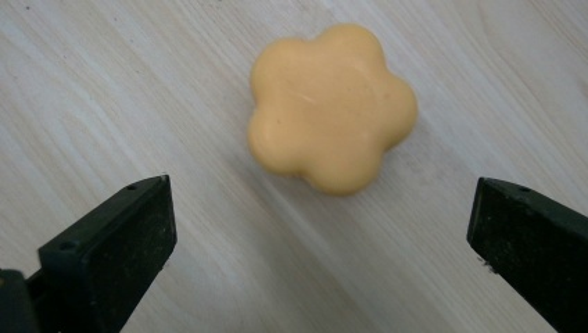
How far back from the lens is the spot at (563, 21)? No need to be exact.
About 6 inches.
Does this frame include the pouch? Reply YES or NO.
NO.
